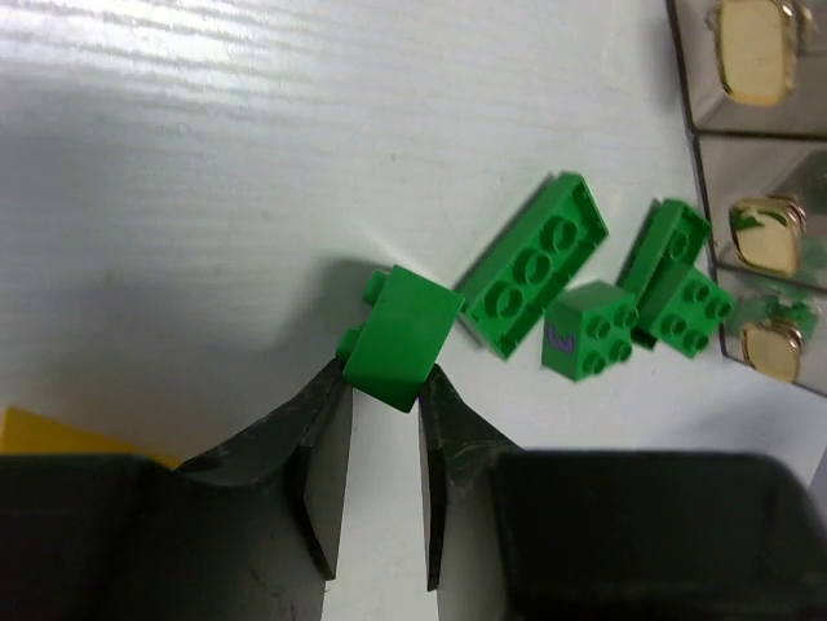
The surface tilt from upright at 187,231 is 90°.
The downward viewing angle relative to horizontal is 51°.
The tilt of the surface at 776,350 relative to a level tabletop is 89°.
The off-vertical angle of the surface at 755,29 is 4°.
